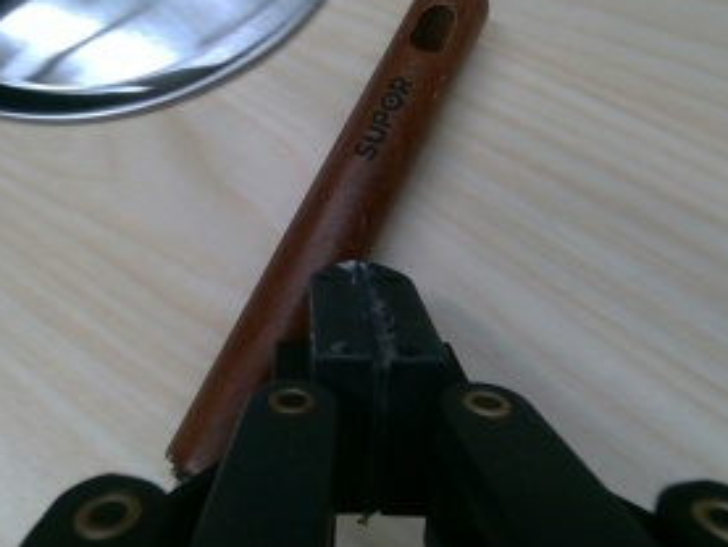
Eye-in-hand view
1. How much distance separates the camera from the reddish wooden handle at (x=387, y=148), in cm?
11.9 centimetres
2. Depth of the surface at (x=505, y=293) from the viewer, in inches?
4.9 inches
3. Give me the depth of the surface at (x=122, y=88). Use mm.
140 millimetres
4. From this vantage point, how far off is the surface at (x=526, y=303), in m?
0.123 metres
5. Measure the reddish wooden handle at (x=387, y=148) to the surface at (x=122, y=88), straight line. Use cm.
7.3 centimetres
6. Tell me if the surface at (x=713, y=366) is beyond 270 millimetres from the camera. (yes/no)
no
